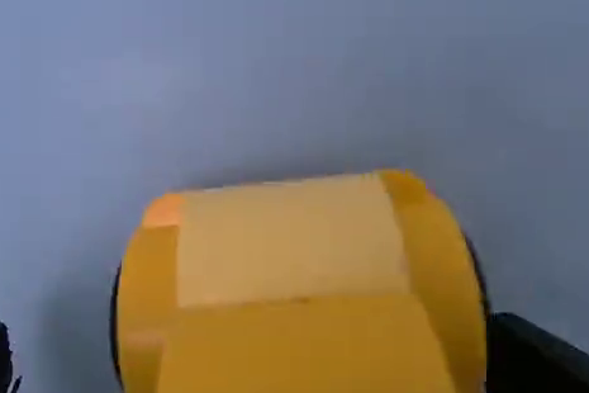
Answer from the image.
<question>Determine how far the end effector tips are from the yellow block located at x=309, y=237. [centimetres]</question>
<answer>About 3.1 centimetres.</answer>
